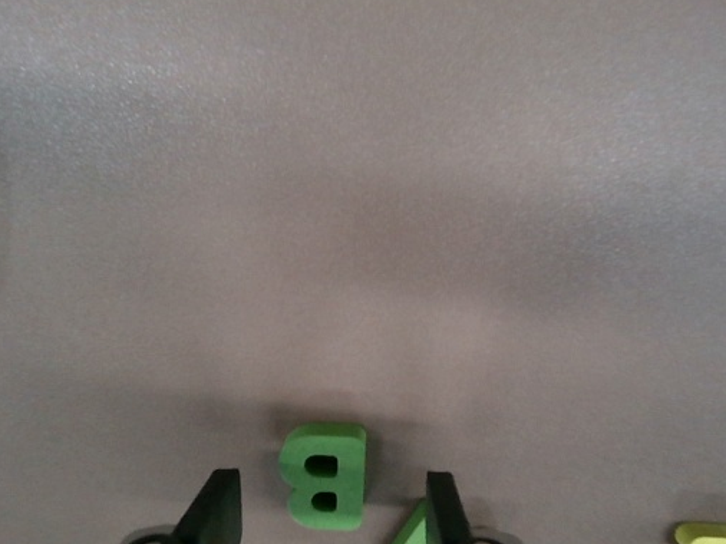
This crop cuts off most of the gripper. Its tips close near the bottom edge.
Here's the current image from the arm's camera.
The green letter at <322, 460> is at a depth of 0.17 m.
